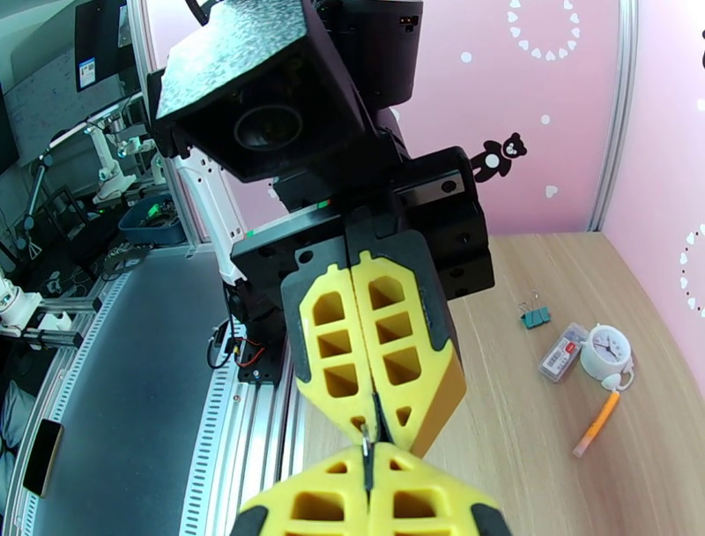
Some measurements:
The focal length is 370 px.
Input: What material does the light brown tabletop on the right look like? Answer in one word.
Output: Wood
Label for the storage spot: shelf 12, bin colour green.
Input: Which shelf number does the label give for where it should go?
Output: Shelf 12
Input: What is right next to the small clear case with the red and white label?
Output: A small white clock is right next to it.
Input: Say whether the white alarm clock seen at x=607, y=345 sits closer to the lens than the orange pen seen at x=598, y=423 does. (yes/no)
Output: No
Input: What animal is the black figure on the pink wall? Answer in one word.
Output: Bear
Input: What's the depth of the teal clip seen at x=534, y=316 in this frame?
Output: Approximately 0.599 metres.
